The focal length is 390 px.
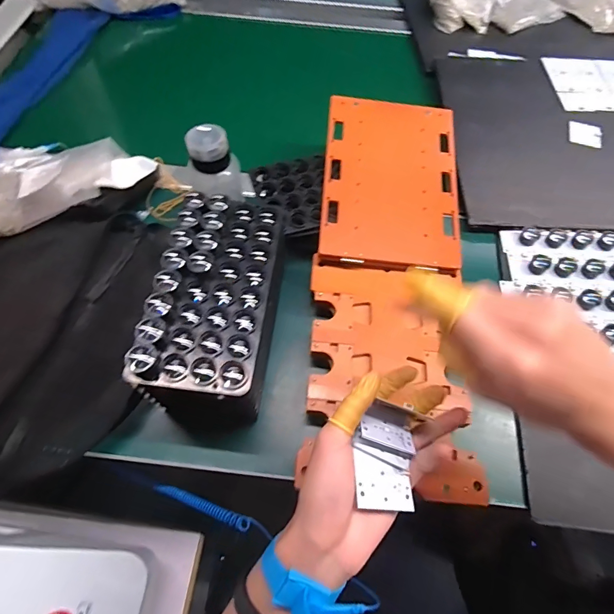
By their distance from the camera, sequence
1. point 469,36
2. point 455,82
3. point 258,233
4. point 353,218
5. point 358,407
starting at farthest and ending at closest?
point 469,36, point 455,82, point 353,218, point 258,233, point 358,407

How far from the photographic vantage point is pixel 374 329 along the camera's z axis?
0.410m

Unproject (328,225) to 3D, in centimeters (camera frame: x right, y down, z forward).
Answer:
(2.4, -9.2, 43.7)

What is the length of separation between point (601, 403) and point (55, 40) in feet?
3.024

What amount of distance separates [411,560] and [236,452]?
26.4cm

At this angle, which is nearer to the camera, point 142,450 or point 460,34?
point 142,450

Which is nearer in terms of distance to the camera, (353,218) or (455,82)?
(353,218)

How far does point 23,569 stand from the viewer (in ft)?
1.217

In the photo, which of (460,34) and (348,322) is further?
(460,34)

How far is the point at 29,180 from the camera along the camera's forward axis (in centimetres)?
50.5

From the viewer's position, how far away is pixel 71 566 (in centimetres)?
39.7

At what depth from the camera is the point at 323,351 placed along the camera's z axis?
1.303ft

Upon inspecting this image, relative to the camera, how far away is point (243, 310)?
337mm

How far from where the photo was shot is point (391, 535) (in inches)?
19.16

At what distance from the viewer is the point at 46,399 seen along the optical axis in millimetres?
387

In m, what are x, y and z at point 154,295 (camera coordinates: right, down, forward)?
(-0.129, -0.009, 0.326)

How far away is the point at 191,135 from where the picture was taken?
422mm

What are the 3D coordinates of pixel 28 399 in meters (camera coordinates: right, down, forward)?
(-0.275, 0.091, 0.381)

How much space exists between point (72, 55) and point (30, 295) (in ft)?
1.658

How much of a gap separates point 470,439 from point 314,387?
17.5 cm

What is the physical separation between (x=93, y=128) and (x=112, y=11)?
0.694ft

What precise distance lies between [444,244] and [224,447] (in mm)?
323

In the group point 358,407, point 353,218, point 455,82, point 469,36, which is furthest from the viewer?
point 469,36
